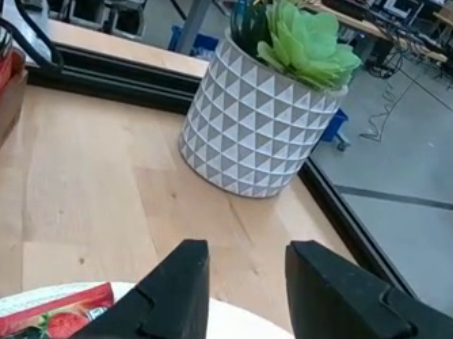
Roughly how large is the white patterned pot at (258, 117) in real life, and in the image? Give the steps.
Real size ~ 12.1 cm
Edge pixels: (195, 95), (306, 159)
Apparent size = sqrt((306 - 195)**2 + (159 - 95)**2) = 128 px
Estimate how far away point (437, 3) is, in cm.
454.8
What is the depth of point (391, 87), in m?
4.617
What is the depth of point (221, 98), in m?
0.389
